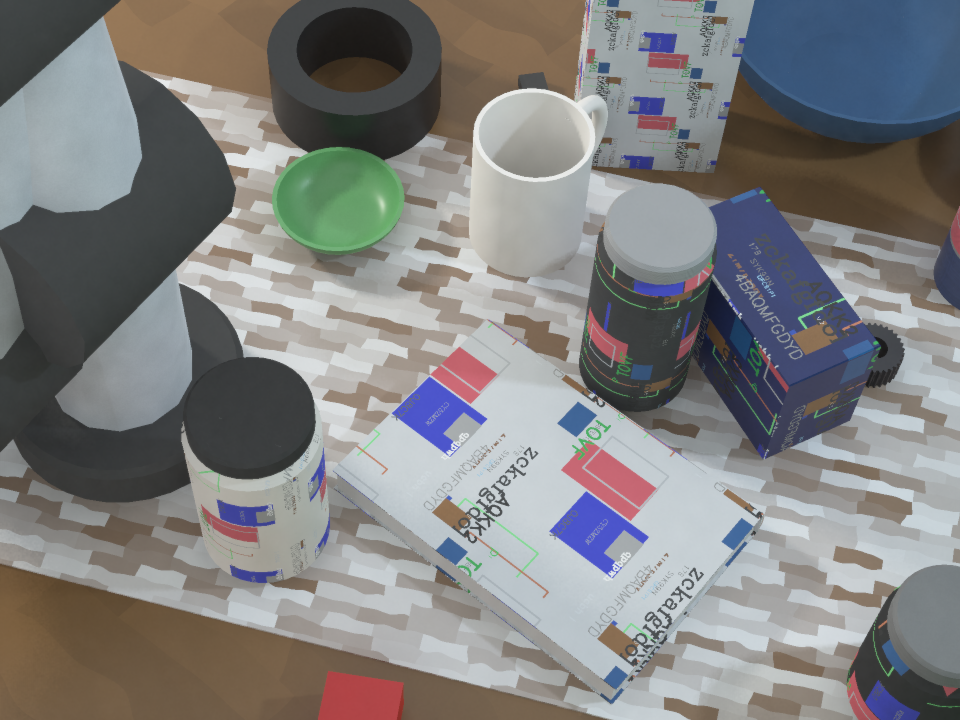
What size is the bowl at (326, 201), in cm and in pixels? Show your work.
True size ~ 8.3 cm
Opposite edges: (272, 201), (403, 201)
Size in the image = 403 - 272 = 131 px
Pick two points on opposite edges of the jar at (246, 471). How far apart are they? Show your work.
True size ~ 7.0 cm
Opposite edges: (191, 484), (323, 455)
Size in the image = sqrt((323 - 191)**2 + (484 - 455)**2) = 135 px
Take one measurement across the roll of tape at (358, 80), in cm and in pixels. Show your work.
True size ~ 11.0 cm
Opposite edges: (270, 80), (440, 80)
Size in the image = 440 - 270 = 170 px
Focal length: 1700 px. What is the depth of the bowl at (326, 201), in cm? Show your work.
Distance = focal length * true size / size in the image = 1700 * 8.3 / 131 = 107.7 cm
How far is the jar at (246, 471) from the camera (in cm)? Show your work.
Distance = focal length * true size / size in the image = 1700 * 7.0 / 135 = 88.1 cm
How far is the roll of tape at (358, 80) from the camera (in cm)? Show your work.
Distance = focal length * true size / size in the image = 1700 * 11.0 / 170 = 110.0 cm
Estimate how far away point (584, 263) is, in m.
1.083
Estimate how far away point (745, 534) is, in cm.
95.6
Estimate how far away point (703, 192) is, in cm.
112.0
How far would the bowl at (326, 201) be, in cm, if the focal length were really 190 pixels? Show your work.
Distance = focal length * true size / size in the image = 190 * 8.3 / 131 = 12.0 cm
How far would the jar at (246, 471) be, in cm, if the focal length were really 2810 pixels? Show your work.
Distance = focal length * true size / size in the image = 2810 * 7.0 / 135 = 145.7 cm
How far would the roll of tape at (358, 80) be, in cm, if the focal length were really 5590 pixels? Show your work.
Distance = focal length * true size / size in the image = 5590 * 11.0 / 170 = 361.7 cm
